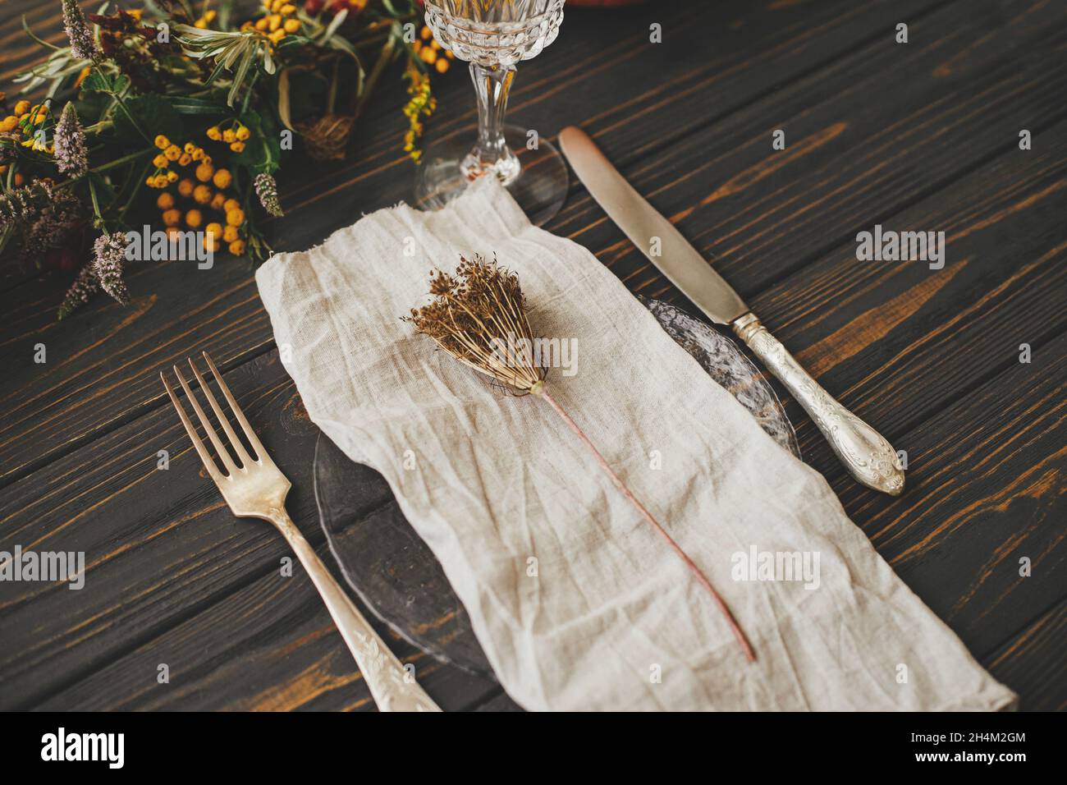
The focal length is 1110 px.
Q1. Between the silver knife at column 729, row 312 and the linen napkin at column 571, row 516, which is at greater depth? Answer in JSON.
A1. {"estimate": "silver knife"}

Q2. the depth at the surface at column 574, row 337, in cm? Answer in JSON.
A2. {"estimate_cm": 47.5}

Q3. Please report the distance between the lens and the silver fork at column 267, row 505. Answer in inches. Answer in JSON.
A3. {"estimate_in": 17.8}

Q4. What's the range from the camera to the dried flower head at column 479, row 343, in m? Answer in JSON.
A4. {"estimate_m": 0.455}

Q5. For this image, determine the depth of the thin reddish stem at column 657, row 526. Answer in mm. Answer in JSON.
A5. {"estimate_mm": 421}

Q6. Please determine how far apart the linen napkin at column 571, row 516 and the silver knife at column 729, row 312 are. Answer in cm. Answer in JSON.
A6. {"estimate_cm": 13.7}

